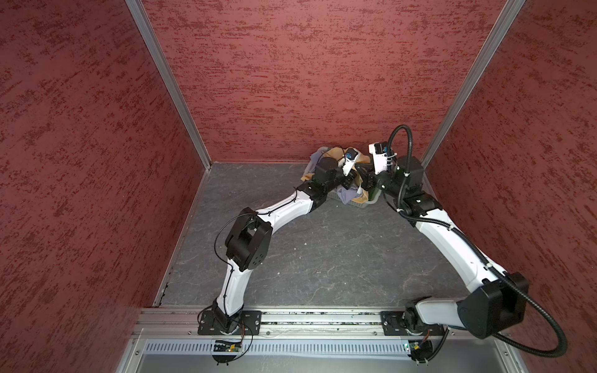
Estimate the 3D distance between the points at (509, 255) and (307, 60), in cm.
98.5
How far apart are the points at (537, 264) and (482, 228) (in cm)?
21.1
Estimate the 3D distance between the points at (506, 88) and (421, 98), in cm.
28.9
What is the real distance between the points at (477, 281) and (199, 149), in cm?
123.0
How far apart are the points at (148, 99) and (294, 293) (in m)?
0.88
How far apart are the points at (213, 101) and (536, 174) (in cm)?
119.0
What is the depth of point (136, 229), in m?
0.75
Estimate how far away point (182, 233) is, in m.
1.02
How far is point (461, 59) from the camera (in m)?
0.87
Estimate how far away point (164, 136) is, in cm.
90.5
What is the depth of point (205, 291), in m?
0.82
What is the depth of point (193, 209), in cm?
110.9
